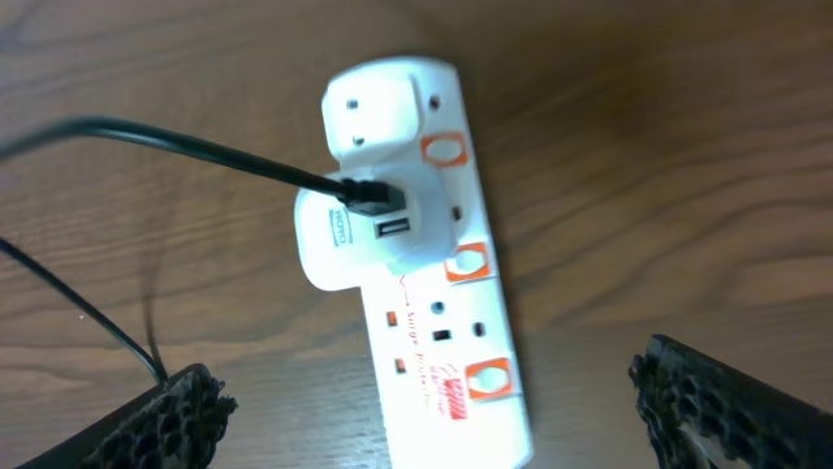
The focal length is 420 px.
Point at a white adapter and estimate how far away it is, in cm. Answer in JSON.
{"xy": [411, 254], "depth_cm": 16.6}
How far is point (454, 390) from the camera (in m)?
0.190
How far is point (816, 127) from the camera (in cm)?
19.2
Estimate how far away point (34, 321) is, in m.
0.277
